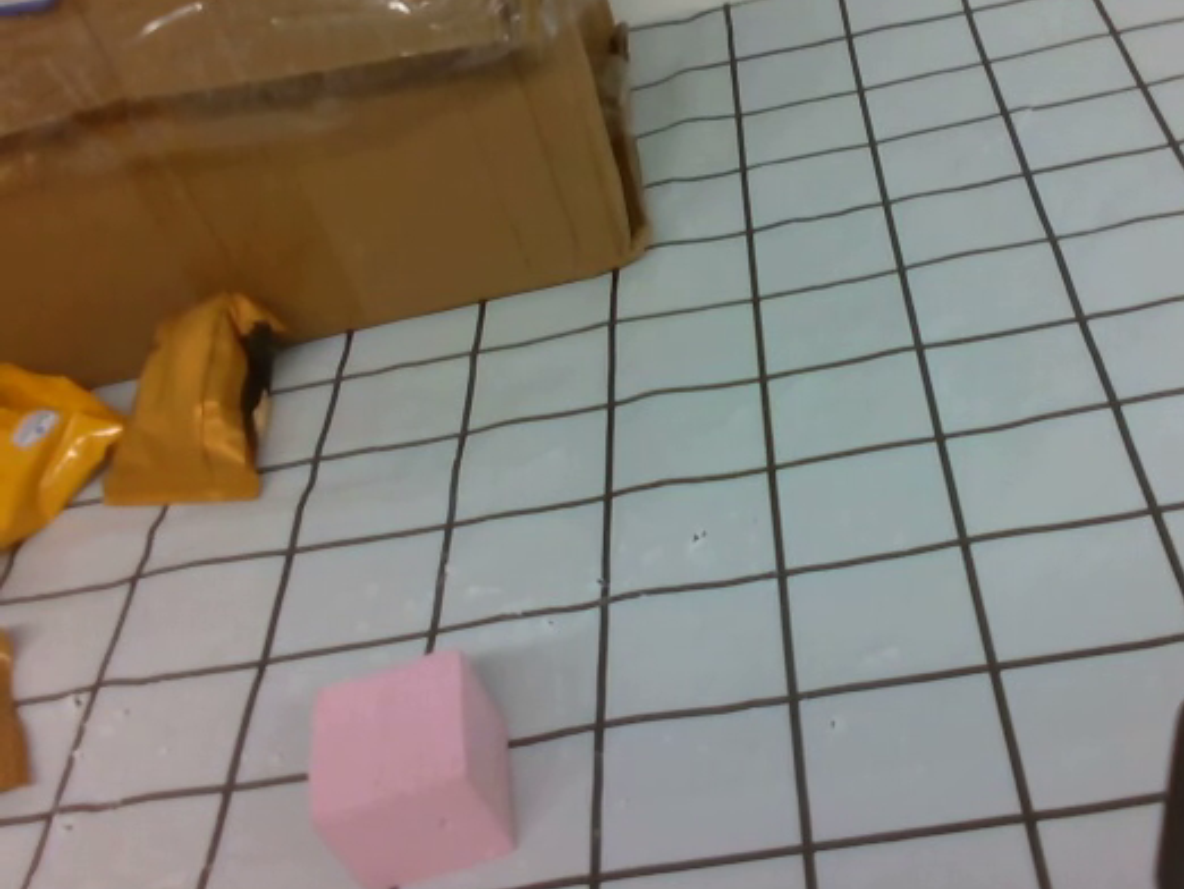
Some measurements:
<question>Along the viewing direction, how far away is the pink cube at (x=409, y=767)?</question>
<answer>32.1cm</answer>
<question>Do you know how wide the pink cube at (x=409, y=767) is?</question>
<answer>5.2cm</answer>
